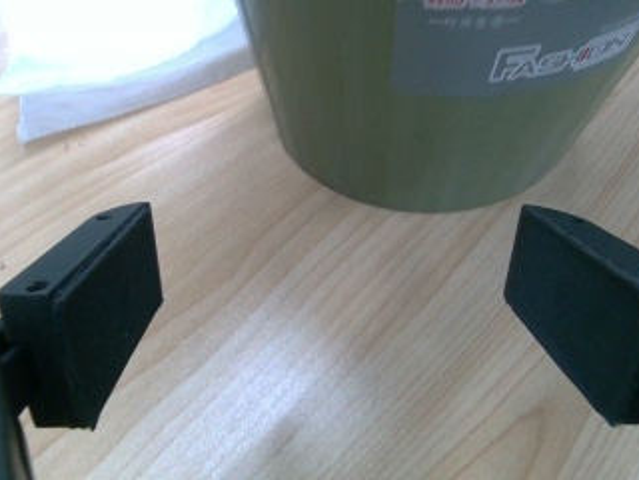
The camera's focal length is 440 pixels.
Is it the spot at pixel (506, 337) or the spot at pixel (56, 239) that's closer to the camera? The spot at pixel (506, 337).
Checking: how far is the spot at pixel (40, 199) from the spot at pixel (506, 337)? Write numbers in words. Two hundred thirty-four millimetres.
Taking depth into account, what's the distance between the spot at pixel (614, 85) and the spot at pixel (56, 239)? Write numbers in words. Two hundred fifty-one millimetres.
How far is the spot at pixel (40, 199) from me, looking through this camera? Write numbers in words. Two hundred twenty-five millimetres.
